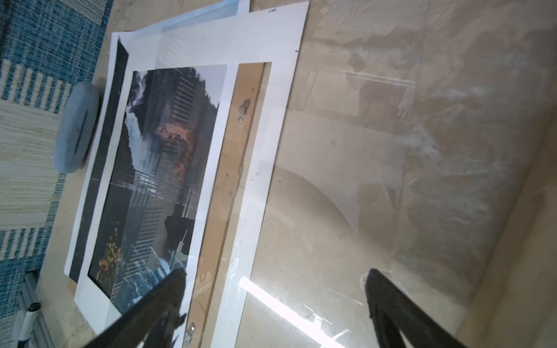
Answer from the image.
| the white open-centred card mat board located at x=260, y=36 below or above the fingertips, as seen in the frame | above |
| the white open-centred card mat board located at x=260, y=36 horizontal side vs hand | left |
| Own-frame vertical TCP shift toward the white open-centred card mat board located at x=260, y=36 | up |
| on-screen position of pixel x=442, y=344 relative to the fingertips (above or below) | below |
